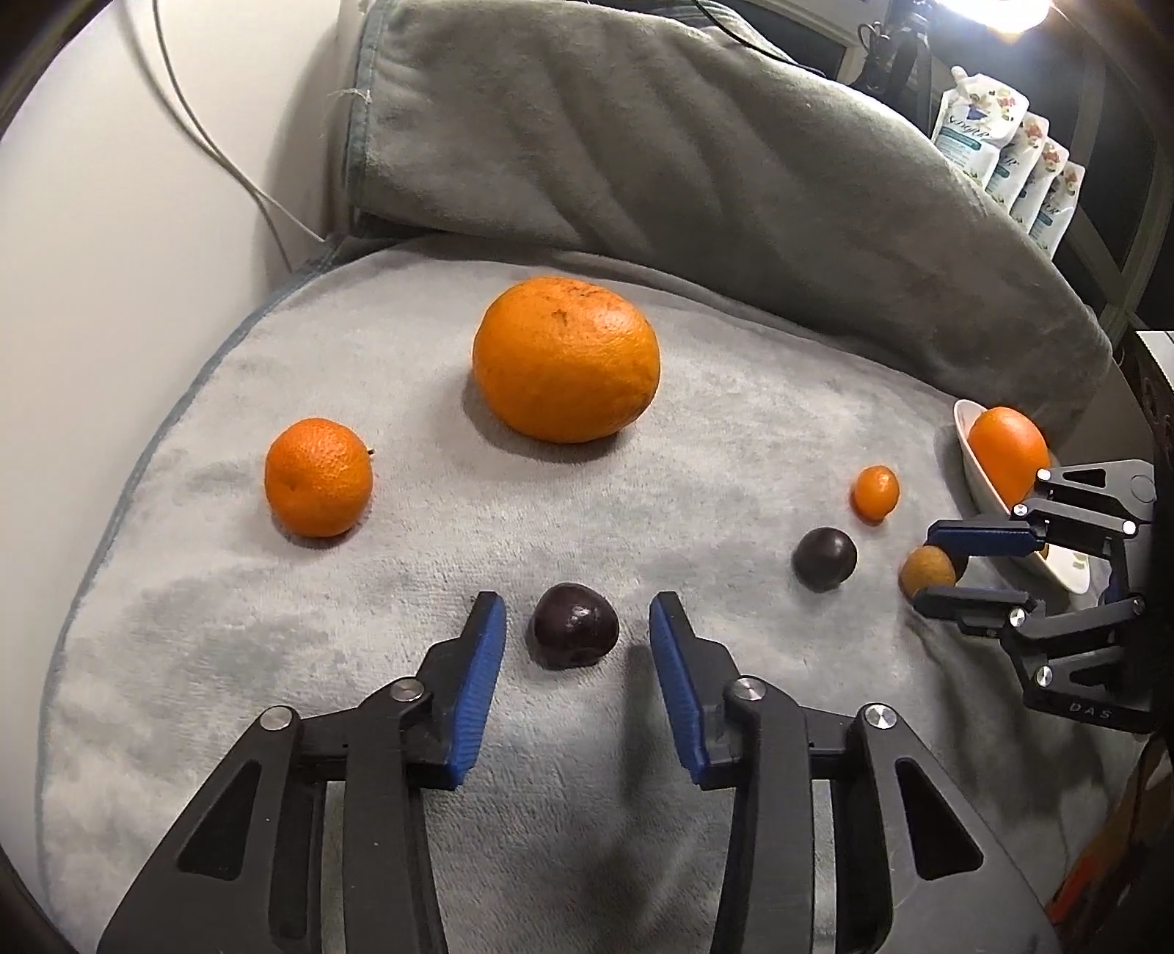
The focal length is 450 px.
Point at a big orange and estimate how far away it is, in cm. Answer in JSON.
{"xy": [564, 356], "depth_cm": 14.1}
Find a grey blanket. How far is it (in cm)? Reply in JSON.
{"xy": [577, 839], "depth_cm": 8.7}
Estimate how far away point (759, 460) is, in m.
0.19
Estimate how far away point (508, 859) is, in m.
0.08
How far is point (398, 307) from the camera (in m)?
0.21
